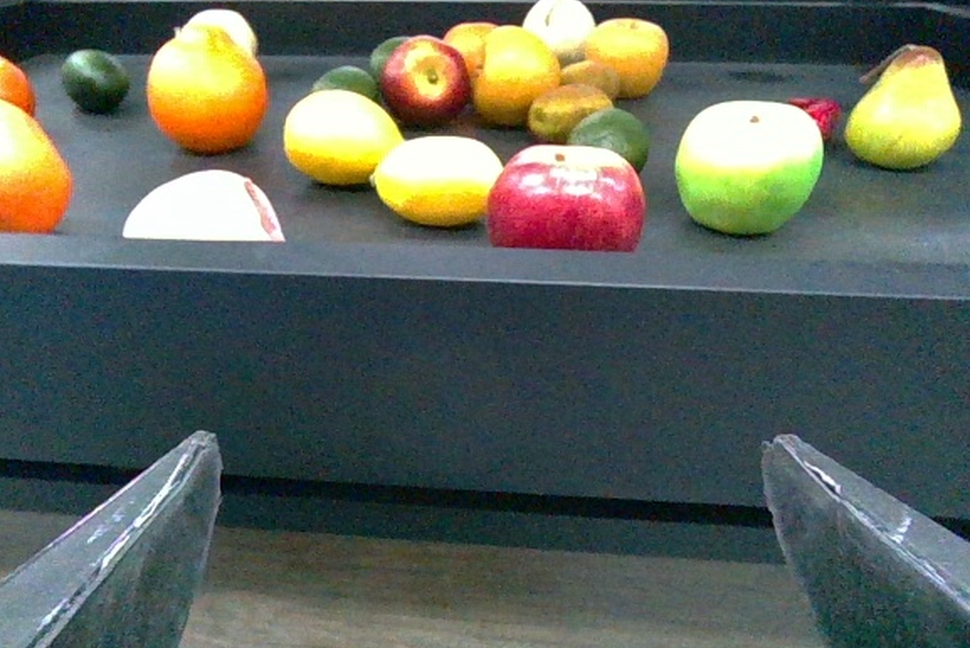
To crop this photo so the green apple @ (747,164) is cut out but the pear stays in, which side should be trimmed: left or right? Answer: left
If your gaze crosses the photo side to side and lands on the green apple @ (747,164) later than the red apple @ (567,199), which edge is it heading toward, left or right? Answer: right
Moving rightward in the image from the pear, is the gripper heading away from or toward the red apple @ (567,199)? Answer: away from
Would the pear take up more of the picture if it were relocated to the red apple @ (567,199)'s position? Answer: yes
